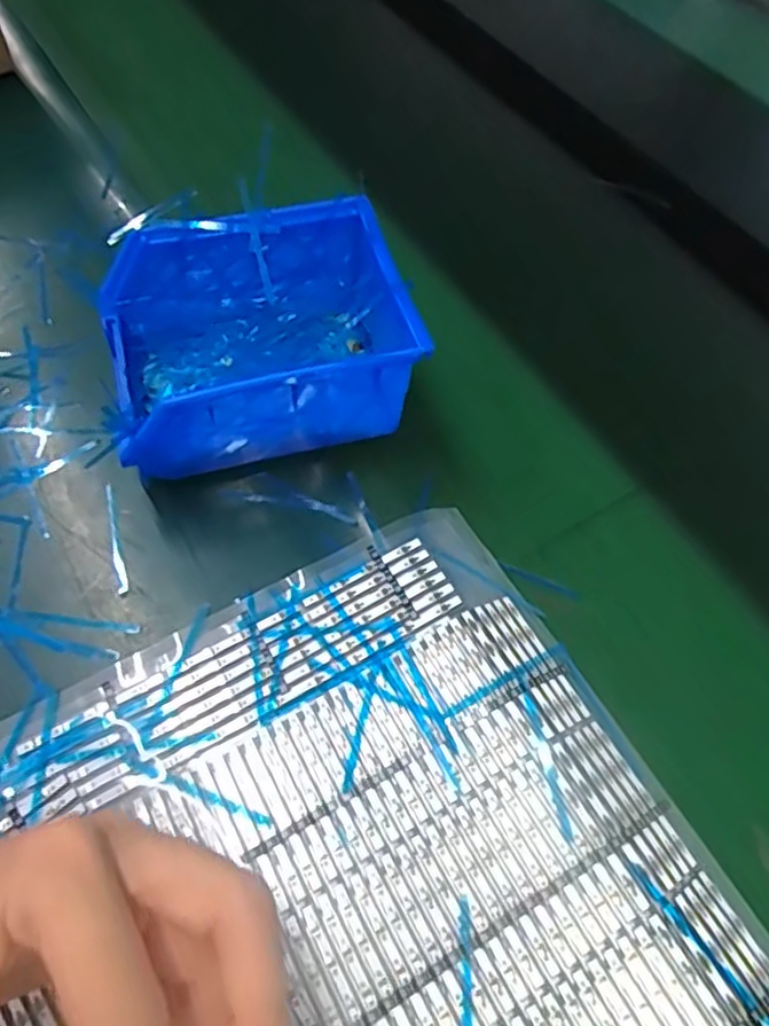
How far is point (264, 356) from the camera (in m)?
0.33
